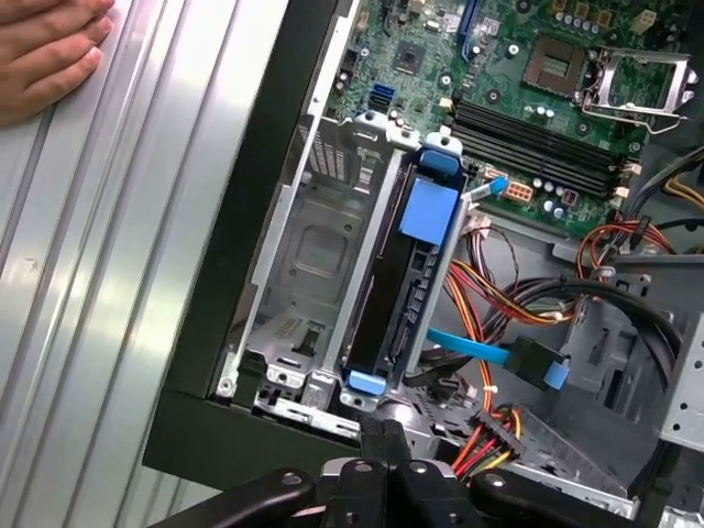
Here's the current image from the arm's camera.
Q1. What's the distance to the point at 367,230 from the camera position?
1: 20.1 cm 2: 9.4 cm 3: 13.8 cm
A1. 1

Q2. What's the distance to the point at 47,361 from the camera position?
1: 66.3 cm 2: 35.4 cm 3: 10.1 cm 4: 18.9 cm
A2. 2

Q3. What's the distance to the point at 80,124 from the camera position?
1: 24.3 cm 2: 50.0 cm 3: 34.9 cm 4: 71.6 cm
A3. 3

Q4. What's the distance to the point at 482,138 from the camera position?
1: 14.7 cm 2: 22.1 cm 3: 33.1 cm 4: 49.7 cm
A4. 3

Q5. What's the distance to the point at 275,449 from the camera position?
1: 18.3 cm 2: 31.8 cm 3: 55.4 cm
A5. 1

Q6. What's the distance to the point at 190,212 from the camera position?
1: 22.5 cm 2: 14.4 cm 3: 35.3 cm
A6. 3

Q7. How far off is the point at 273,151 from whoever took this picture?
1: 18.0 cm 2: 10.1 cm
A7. 1

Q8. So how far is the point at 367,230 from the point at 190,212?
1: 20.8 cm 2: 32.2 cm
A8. 1

